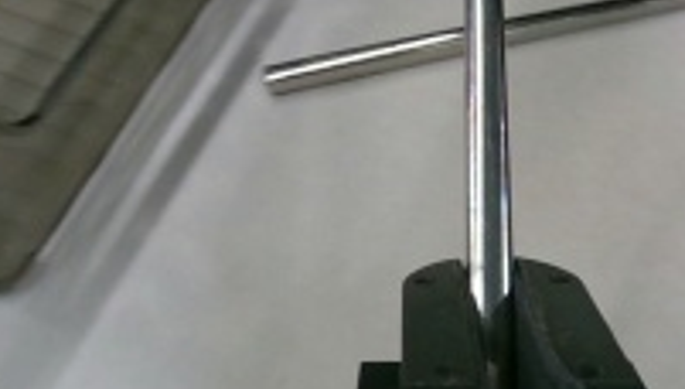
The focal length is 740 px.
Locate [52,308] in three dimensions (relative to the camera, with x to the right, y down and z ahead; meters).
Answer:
(-0.076, 0.031, 0.204)

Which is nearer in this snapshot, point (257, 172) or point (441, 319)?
point (441, 319)

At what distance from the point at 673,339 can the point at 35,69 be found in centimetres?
16.6

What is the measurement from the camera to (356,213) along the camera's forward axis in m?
0.201

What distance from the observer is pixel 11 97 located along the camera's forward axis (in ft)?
0.605

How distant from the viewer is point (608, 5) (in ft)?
0.712

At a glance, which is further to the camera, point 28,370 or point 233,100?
point 233,100

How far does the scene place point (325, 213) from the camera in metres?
0.202

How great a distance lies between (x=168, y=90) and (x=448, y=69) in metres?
0.083

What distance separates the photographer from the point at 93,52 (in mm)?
203

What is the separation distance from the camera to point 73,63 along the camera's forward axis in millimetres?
198

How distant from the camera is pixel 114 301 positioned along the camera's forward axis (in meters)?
0.201

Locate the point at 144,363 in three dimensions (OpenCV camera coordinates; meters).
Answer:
(-0.050, 0.043, 0.192)

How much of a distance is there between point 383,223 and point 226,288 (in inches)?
1.75

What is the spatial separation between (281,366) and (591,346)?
0.117 m

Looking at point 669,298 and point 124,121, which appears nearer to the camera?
point 669,298

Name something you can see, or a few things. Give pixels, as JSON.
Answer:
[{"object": "rod", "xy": [482, 66]}]

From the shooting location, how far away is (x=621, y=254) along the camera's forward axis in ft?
0.597
